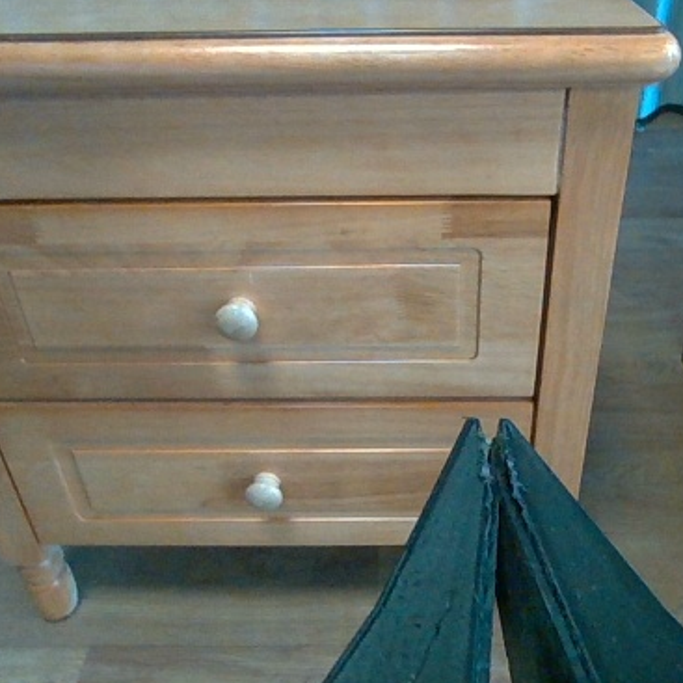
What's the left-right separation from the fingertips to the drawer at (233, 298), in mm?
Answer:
Left 116 millimeters
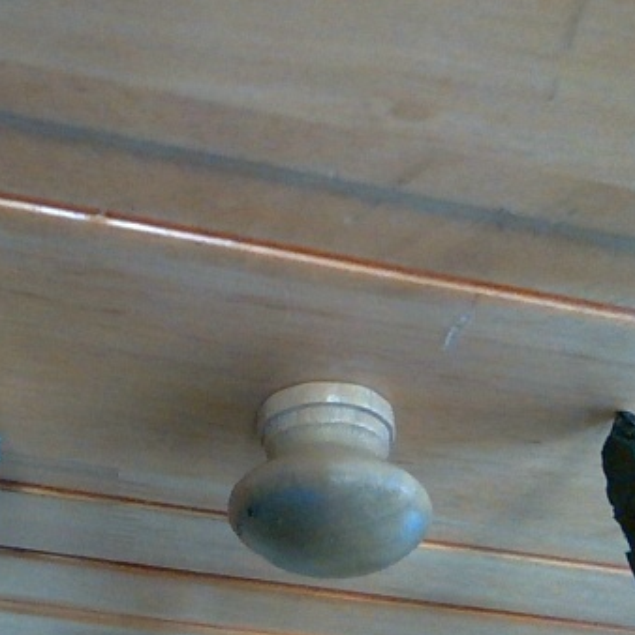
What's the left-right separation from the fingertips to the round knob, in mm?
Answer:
Right 4 millimeters
